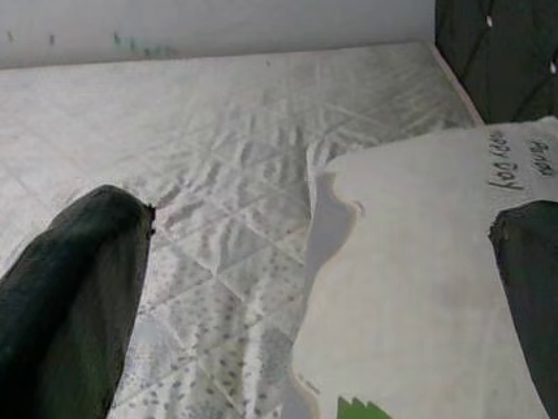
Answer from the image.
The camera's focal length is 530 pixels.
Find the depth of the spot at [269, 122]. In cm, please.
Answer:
Roughly 104.4 cm from the viewpoint.
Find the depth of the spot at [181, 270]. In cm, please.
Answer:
Roughly 70.4 cm from the viewpoint.
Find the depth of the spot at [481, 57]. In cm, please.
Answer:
Roughly 94.9 cm from the viewpoint.
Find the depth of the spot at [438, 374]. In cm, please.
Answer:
Roughly 34.8 cm from the viewpoint.
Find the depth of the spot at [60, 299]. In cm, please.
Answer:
Roughly 6.5 cm from the viewpoint.
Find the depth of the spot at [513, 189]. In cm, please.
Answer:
Roughly 48.4 cm from the viewpoint.
